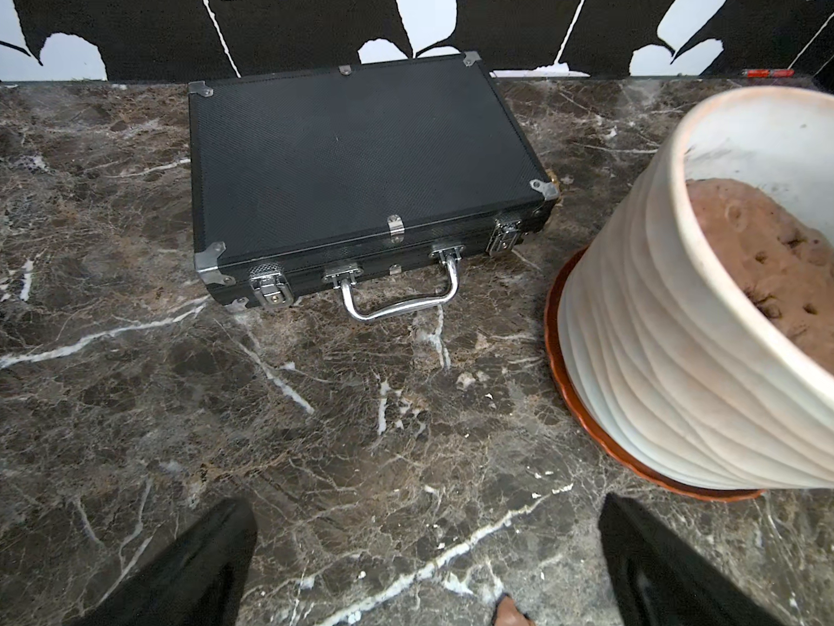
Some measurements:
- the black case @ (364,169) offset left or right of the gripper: left: 2.0 inches
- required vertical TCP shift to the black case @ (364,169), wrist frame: up: 1.8 inches
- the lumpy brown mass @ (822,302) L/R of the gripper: right
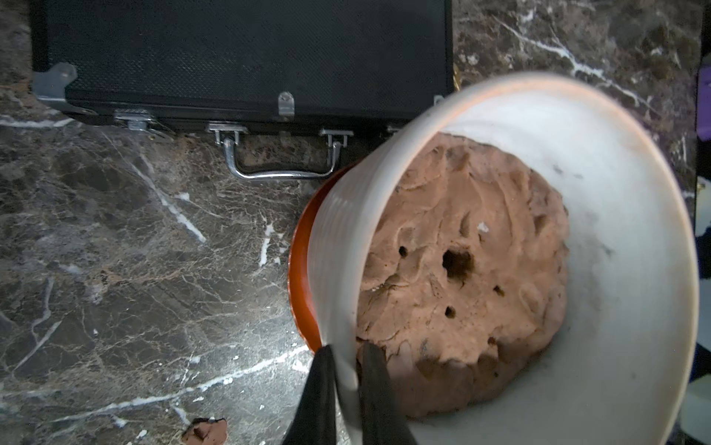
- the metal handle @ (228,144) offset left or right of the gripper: left: 4.3 inches
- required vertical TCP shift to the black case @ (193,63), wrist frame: up: 3.9 inches
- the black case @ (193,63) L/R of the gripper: left
